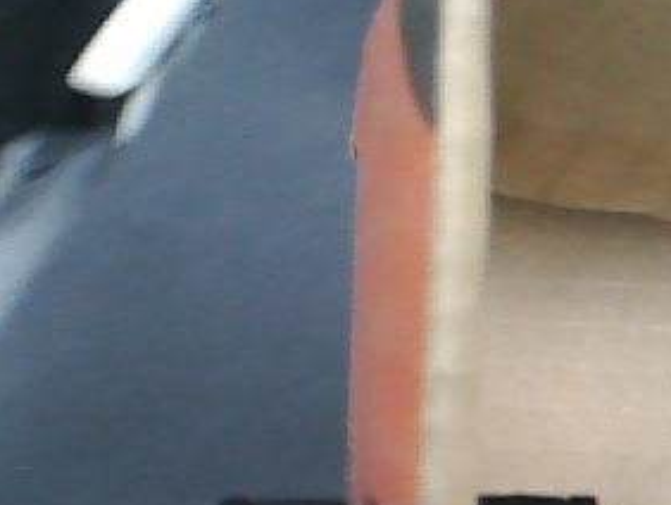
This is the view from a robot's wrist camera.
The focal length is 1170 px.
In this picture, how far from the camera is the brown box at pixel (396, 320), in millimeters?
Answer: Around 107 mm.
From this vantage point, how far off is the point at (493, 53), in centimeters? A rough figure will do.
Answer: The point at (493, 53) sits about 14 cm away.
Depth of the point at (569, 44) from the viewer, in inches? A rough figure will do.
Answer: 6 in or so.
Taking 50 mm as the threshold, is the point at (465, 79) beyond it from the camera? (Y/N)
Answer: Y
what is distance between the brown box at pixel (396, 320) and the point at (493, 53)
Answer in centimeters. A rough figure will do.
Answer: Somewhere around 5 cm.
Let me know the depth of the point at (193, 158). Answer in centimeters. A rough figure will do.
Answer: That's 66 cm.
